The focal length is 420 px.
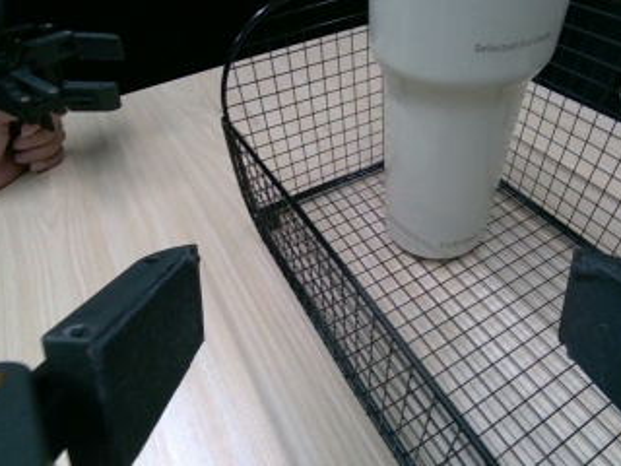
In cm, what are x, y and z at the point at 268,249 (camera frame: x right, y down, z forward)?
(-3.2, 1.3, 33.7)

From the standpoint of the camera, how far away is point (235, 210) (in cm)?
37.9

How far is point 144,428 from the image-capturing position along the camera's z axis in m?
0.074

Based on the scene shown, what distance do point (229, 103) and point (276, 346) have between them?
34.0cm

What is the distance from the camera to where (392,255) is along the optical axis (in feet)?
1.057

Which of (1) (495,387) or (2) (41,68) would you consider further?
(2) (41,68)

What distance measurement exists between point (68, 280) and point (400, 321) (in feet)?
0.843

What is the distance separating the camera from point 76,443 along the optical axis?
65 millimetres

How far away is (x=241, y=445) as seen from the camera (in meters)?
0.239

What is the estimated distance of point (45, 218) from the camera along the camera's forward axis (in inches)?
15.64

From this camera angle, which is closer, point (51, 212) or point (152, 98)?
point (51, 212)

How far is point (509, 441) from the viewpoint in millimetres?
220

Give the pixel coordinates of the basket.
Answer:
(317, 263)

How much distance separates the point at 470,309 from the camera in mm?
281

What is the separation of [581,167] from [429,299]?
0.684 ft

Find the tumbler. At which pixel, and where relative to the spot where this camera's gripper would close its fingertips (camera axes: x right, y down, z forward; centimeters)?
(453, 125), offset (6.1, -6.5, 11.1)

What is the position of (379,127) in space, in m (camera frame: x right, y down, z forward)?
(0.075, -0.114, 0.450)

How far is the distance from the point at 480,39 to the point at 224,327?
23.1 cm

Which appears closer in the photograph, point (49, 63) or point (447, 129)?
point (447, 129)
